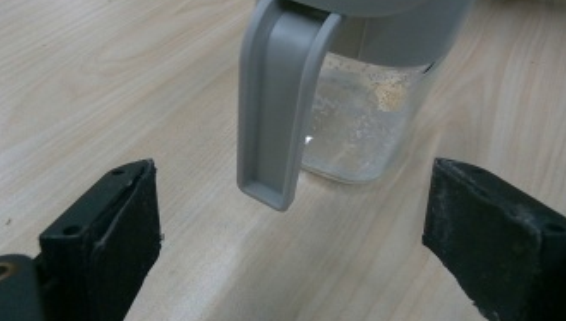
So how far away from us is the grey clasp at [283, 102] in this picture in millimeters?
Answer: 110
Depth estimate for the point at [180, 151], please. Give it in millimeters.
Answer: 181
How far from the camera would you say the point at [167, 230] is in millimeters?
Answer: 154
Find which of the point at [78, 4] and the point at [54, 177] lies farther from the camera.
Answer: point at [78, 4]
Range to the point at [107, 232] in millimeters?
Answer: 70
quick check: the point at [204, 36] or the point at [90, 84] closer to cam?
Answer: point at [90, 84]
